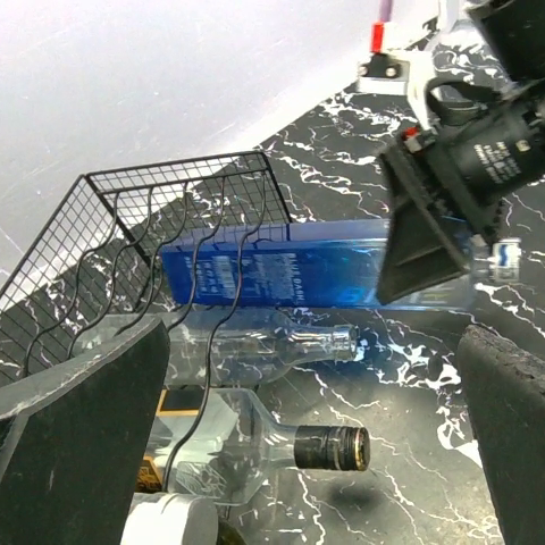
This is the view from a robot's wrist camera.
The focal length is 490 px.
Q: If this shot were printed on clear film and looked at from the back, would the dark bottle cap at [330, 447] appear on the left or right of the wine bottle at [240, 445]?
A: left
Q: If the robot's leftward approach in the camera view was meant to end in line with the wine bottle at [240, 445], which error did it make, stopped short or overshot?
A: stopped short
